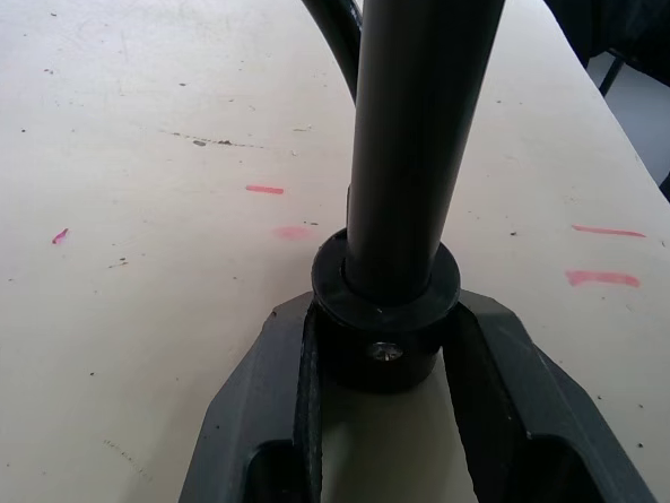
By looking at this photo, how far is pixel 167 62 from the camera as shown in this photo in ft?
0.641

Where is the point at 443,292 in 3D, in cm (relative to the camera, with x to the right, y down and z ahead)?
(2.0, 0.7, 8.1)

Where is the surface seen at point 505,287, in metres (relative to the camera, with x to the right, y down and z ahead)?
(0.046, 0.010, 0.120)

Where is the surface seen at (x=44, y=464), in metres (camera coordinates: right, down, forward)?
(-0.054, 0.040, 0.083)

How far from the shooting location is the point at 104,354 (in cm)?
9.8

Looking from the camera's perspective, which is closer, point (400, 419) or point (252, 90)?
point (400, 419)

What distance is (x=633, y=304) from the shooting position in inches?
4.70

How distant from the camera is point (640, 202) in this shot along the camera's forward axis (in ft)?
0.494

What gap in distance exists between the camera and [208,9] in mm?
236

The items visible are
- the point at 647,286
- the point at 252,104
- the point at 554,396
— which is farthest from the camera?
the point at 252,104

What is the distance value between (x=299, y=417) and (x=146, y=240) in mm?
81

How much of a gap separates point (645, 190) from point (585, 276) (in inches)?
2.25

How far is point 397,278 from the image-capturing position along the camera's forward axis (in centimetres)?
7.5

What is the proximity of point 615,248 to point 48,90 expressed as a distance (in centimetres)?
21.0

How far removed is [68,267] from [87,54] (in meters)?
0.129

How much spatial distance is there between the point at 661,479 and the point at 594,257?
6.3 cm

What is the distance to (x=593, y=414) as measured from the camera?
0.062m

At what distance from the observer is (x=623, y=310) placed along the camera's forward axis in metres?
0.118

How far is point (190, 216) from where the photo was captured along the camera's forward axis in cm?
12.9

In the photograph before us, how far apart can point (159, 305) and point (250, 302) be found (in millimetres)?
22

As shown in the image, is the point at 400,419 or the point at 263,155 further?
the point at 263,155

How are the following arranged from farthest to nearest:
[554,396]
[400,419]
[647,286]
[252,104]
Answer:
[252,104], [647,286], [400,419], [554,396]

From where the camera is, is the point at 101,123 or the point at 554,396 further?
the point at 101,123
